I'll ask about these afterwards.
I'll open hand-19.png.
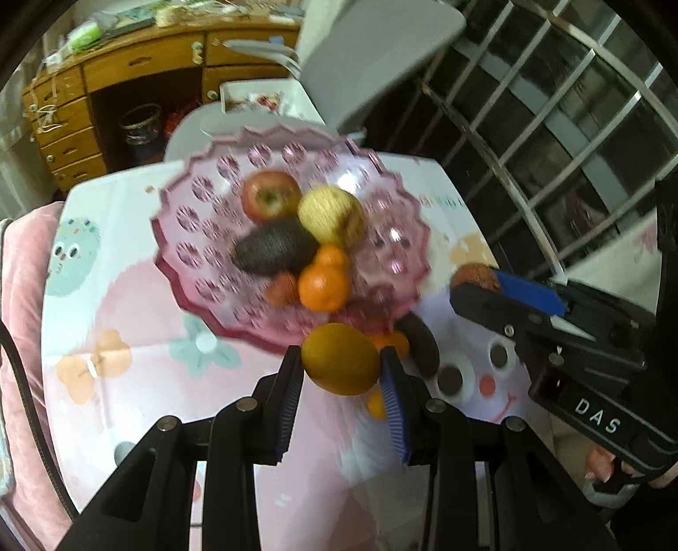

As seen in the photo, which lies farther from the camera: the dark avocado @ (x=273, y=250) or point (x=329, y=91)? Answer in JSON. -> {"estimate": "point (x=329, y=91)"}
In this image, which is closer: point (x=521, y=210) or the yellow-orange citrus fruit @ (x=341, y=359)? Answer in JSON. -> {"estimate": "yellow-orange citrus fruit @ (x=341, y=359)"}
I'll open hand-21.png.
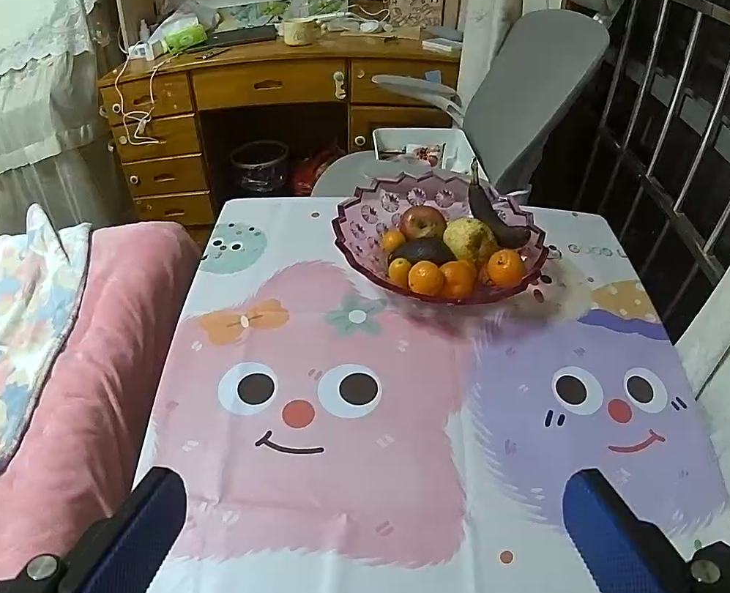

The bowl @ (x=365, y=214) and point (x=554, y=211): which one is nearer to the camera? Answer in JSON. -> {"estimate": "bowl @ (x=365, y=214)"}
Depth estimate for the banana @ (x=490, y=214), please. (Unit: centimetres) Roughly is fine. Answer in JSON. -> {"estimate_cm": 61}
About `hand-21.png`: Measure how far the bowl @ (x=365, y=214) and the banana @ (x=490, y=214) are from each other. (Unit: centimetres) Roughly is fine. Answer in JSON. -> {"estimate_cm": 17}
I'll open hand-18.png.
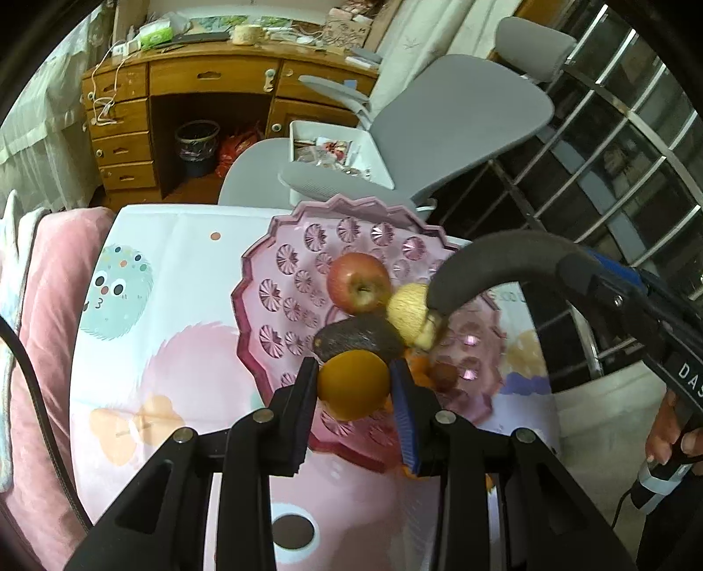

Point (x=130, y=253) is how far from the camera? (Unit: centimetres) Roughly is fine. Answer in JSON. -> {"estimate_cm": 24}
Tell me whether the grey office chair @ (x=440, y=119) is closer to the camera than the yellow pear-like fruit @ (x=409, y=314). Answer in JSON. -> {"estimate": false}
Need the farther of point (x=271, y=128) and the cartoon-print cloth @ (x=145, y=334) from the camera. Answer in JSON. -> {"estimate": "point (x=271, y=128)"}
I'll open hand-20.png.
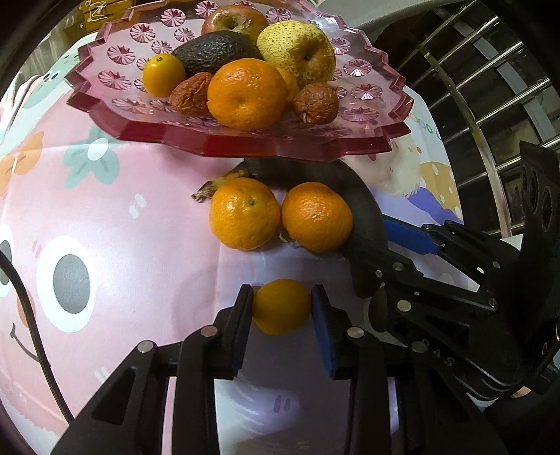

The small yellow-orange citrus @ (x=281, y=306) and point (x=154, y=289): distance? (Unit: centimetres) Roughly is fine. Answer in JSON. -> {"estimate_cm": 8}
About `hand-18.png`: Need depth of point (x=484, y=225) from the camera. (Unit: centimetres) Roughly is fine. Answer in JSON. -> {"estimate_cm": 68}
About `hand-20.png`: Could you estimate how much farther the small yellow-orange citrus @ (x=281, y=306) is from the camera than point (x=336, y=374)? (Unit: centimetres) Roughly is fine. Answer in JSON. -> {"estimate_cm": 4}
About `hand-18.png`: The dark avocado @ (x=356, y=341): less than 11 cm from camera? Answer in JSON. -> {"estimate": false}
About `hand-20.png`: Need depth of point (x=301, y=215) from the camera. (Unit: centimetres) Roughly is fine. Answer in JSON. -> {"estimate_cm": 11}
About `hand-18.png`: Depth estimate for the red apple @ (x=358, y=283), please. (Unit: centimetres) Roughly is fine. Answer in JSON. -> {"estimate_cm": 26}
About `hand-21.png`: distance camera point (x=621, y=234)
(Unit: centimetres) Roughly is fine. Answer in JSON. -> {"estimate_cm": 88}
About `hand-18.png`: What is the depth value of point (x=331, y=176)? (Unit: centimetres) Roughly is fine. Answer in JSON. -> {"estimate_cm": 37}
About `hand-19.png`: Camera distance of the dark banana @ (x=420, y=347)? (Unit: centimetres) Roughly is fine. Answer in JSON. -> {"estimate_cm": 27}
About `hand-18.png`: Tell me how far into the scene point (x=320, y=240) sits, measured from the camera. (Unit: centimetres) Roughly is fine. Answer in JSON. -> {"estimate_cm": 29}
